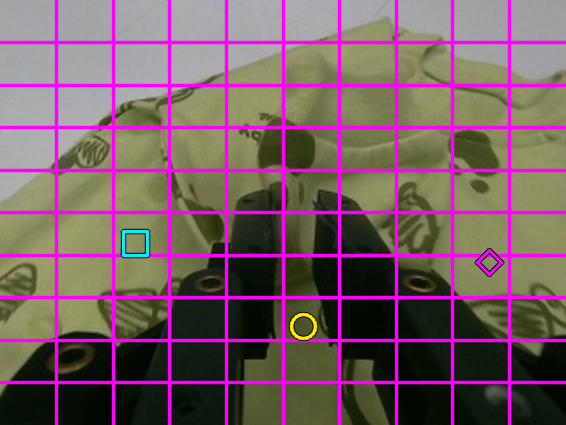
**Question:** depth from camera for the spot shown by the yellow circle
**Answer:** Roughly 0.121m.

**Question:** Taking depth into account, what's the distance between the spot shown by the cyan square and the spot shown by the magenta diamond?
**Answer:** Roughly 0.122m.

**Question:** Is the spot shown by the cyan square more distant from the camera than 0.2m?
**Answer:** No.

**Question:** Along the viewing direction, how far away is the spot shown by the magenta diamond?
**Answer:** Roughly 0.135m.

